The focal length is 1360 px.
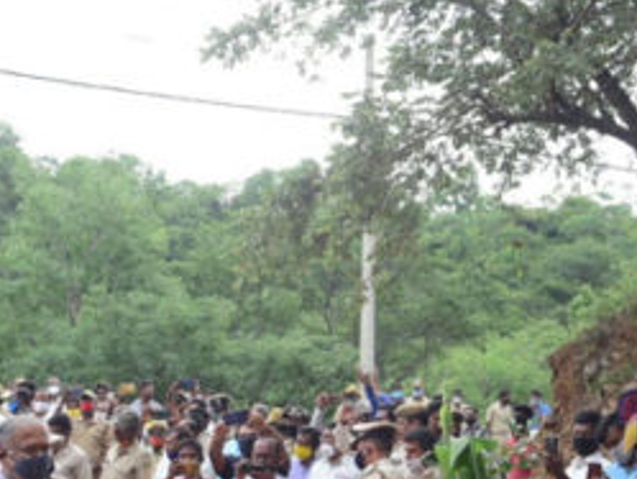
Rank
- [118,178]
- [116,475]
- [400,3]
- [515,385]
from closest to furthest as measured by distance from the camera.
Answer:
[116,475] → [400,3] → [515,385] → [118,178]

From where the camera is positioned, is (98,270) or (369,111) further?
(98,270)

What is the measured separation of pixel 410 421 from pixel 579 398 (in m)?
6.68

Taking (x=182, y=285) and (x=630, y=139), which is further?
(x=182, y=285)

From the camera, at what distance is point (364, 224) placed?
59.4 ft

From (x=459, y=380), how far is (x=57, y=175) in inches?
805

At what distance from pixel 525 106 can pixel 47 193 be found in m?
31.6

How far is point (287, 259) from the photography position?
18.9 meters

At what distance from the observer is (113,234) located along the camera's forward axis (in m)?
45.1

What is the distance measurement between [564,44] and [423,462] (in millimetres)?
5874

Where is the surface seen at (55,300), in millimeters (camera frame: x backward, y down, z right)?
(-44330, 1957, -8429)

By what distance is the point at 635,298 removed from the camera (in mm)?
19151

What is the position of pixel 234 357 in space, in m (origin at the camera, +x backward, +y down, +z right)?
(-41.47, 3.55, -2.53)

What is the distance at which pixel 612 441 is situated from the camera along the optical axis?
11.2 metres

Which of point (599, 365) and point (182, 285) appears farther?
point (182, 285)

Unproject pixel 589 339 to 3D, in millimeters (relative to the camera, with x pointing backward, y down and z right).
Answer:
(-19070, 1410, 3828)

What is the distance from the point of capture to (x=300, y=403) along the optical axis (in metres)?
39.9

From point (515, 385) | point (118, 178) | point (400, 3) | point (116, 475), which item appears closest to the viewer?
point (116, 475)

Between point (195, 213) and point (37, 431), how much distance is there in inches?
1988

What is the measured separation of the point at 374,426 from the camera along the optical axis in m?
9.62

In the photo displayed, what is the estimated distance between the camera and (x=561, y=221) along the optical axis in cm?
4885

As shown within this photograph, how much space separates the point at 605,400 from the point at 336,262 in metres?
4.23

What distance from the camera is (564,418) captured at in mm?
18882
